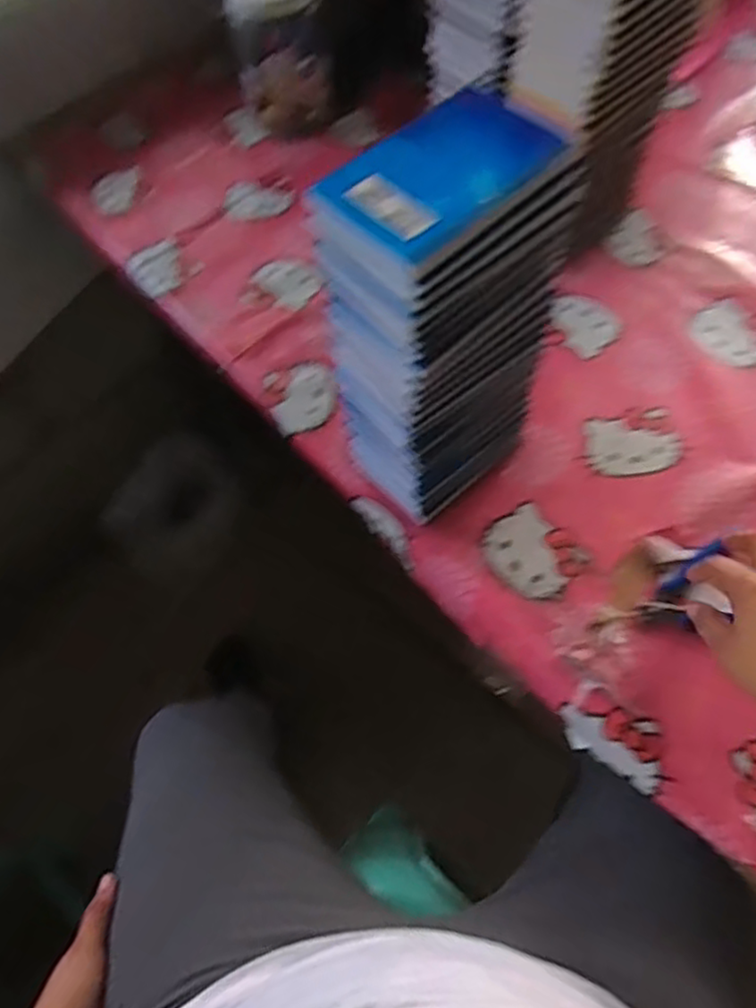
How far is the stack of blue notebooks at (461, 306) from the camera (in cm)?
49.0
